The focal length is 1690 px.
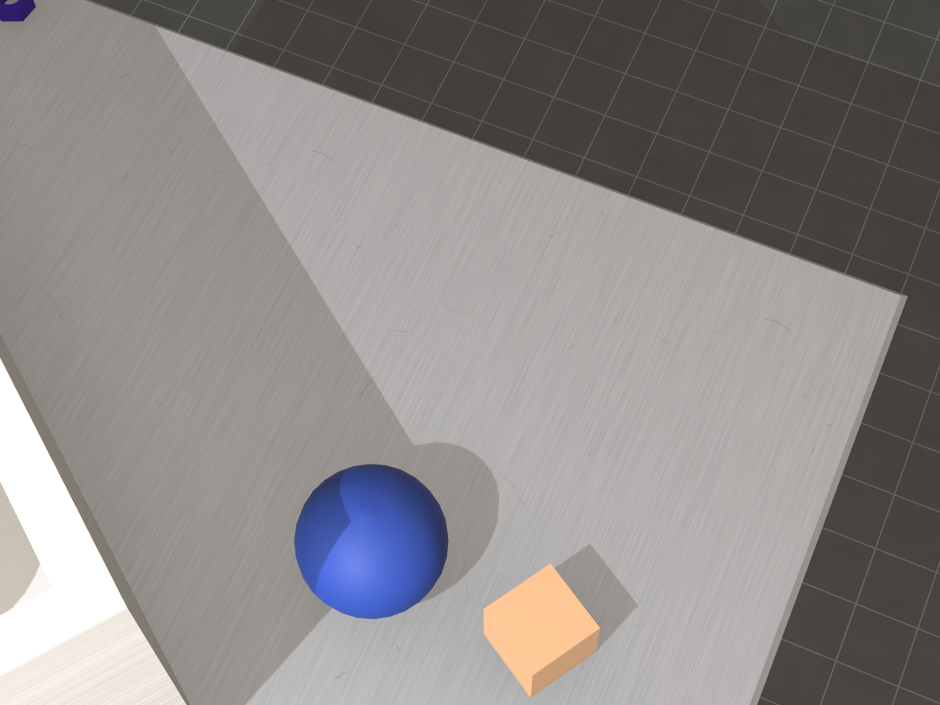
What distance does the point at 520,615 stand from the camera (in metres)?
0.46

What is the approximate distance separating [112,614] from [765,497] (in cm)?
21.5

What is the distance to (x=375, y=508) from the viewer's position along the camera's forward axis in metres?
0.45

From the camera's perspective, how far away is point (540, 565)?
49.0 cm

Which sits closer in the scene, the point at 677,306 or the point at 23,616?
the point at 23,616

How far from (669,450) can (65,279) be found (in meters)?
0.20

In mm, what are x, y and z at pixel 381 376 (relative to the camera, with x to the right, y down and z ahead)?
(-27, 7, 518)

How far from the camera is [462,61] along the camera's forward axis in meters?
1.70

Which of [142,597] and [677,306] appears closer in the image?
[142,597]

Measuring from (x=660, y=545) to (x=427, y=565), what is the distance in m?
0.07

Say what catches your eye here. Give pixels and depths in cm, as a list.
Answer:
- ball [371, 541]: 45.0 cm

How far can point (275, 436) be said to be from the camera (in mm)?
510

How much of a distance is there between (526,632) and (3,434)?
15.4 cm

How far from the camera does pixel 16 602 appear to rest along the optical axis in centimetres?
48.4

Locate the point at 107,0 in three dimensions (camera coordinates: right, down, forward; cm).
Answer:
(-37.3, -36.2, 174.2)

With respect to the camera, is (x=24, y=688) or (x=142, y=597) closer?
(x=24, y=688)

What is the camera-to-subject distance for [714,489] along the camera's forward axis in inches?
19.70

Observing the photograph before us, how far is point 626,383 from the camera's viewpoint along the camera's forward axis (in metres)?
0.52
